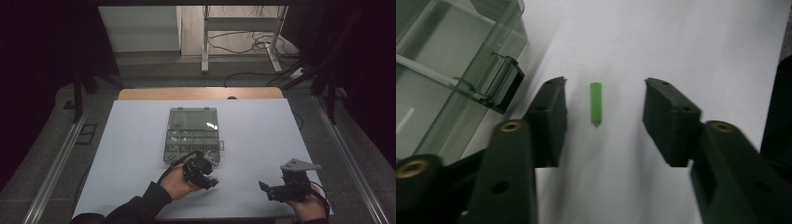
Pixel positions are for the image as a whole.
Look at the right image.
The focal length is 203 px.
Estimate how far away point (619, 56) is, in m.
0.138
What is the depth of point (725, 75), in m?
0.148
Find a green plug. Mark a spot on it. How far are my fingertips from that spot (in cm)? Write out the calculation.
Where the fingertips would meet: at (602, 103), depth ≈ 10.8 cm
Green plug: at (596, 103), depth ≈ 12.5 cm
Forward = object depth - fingertip depth = 12.5 - 10.8 = 1.7 cm
Right of the fingertips ≈ -0.3 cm
Down from the fingertips ≈ -0.1 cm
Total distance = sqrt(forward^2 + right^2 + down^2) = sqrt(1.7^2 + (-0.3)^2 + (-0.1)^2) = 1.7 cm
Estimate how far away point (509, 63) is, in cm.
9.5
